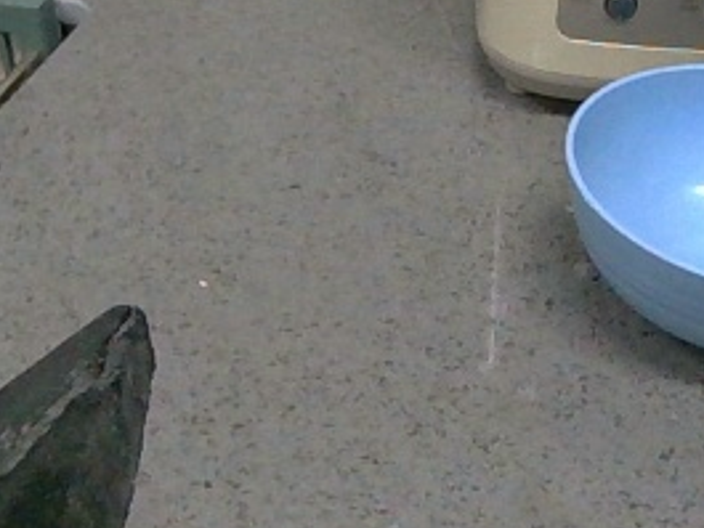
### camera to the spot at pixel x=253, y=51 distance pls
53.7 cm.

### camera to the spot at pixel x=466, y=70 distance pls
51.9 cm.

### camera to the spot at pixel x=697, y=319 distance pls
32.6 cm.

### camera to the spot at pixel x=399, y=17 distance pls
56.5 cm.

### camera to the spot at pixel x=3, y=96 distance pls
56.0 cm.

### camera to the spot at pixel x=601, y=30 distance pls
44.2 cm.

